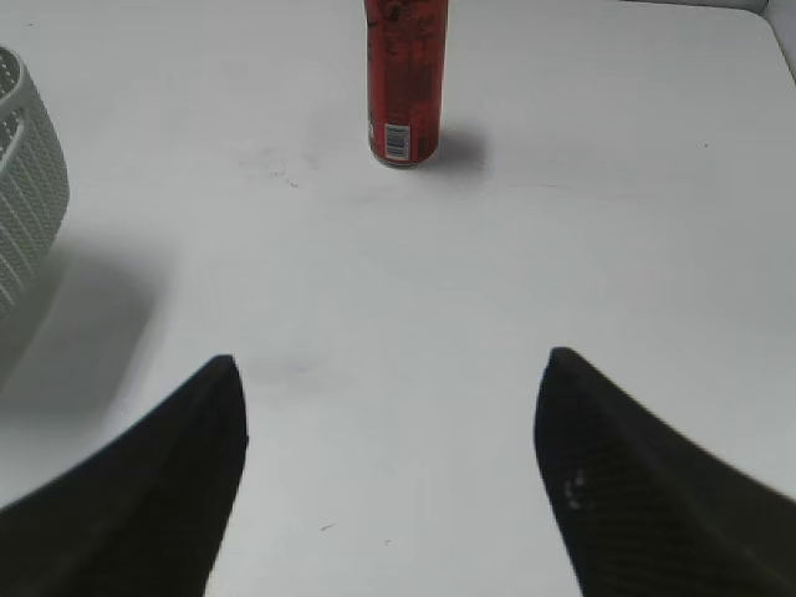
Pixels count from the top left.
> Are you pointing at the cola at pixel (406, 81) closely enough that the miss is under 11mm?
no
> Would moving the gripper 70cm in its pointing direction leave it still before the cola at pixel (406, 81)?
no
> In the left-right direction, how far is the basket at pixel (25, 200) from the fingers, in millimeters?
left: 181mm
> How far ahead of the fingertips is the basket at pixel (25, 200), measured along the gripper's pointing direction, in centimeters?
20.1cm
